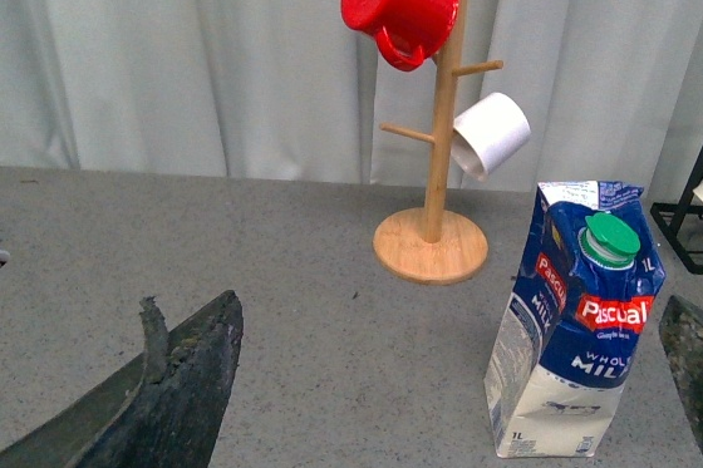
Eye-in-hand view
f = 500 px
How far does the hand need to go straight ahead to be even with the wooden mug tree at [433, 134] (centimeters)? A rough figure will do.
39 cm
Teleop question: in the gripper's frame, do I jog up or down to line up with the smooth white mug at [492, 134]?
down
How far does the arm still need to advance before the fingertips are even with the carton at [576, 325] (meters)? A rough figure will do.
0.13 m
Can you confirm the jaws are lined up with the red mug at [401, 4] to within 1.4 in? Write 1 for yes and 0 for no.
1
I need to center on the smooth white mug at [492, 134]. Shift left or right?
right
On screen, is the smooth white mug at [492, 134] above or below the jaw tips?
above
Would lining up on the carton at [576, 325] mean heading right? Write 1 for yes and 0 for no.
1
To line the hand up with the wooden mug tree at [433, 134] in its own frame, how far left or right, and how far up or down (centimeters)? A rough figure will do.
2 cm to the right, 11 cm down
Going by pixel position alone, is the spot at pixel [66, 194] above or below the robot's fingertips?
above
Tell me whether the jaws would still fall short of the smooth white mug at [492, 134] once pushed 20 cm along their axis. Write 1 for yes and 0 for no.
1
